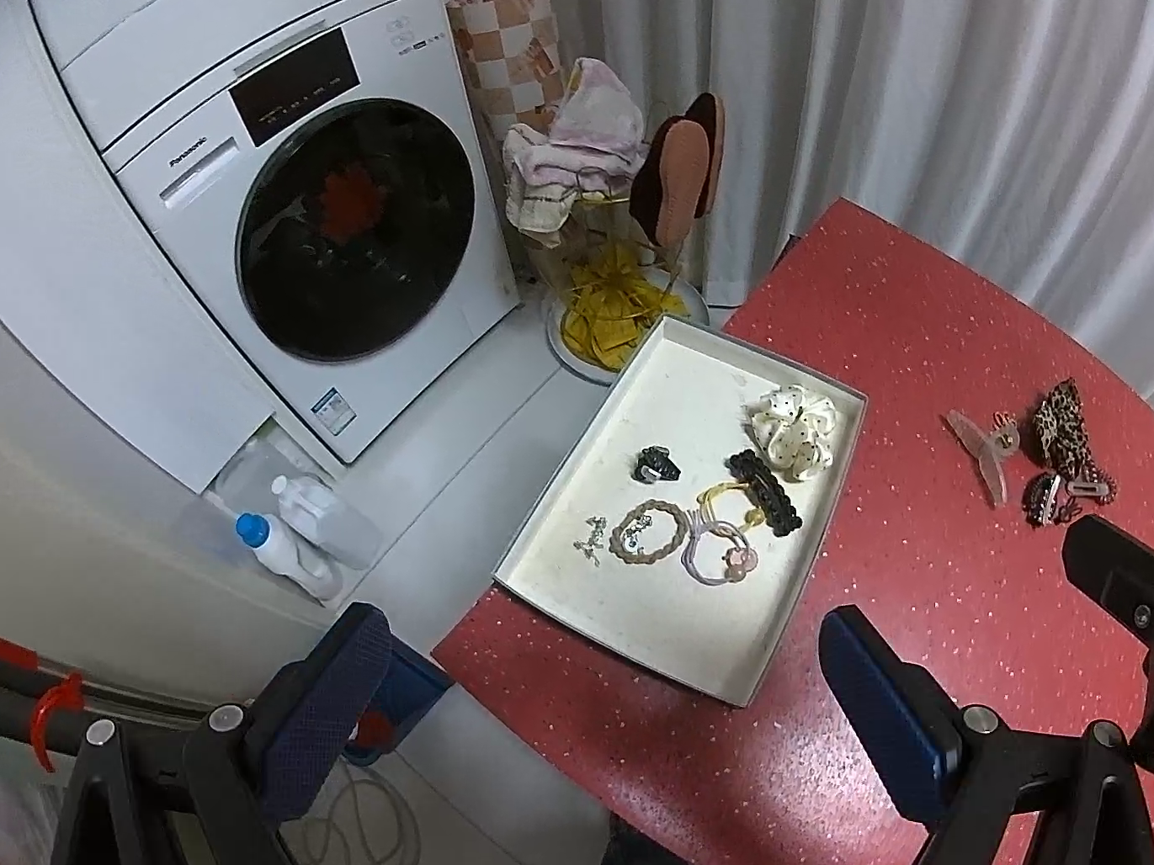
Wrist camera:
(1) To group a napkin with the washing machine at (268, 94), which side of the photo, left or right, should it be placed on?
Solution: Left.
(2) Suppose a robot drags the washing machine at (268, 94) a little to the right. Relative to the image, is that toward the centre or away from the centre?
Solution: Toward the centre.
